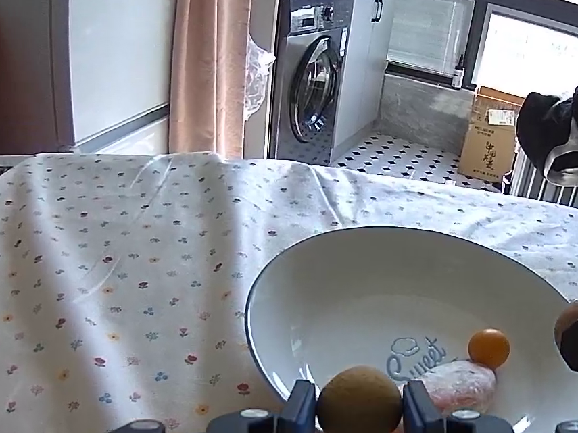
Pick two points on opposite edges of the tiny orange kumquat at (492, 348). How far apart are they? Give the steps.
Physical size ≈ 2.7 cm
Opposite edges: (468, 340), (509, 355)
Size in pixels = √((509 − 468)² + (355 − 340)²) = 44 px
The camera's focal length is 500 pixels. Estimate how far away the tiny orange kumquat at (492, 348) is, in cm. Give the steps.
Distance from the camera = focal length × physical size ÷ size in pixels = 500 × 2.7 ÷ 44 = 30.7 cm
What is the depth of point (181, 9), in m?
1.012
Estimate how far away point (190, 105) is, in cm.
116.0
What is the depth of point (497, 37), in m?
2.522
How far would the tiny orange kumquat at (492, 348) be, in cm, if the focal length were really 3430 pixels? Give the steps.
Distance from the camera = focal length × physical size ÷ size in pixels = 3430 × 2.7 ÷ 44 = 210.5 cm
